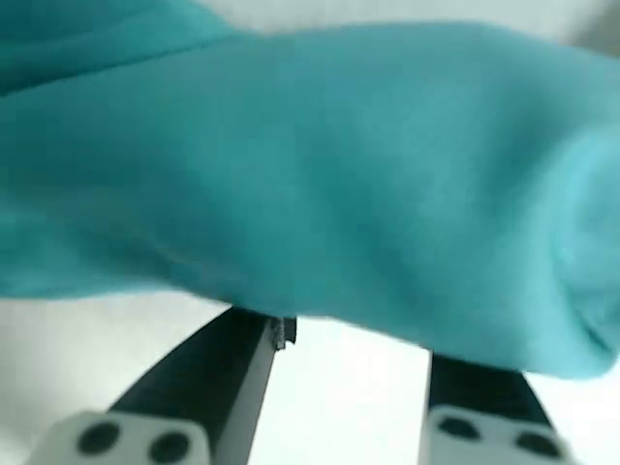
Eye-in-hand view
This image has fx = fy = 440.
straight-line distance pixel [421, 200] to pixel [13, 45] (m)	0.11
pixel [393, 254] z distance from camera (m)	0.09
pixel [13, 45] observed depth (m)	0.11
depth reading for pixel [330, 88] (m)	0.09
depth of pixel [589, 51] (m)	0.10
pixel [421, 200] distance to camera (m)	0.09
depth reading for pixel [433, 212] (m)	0.09
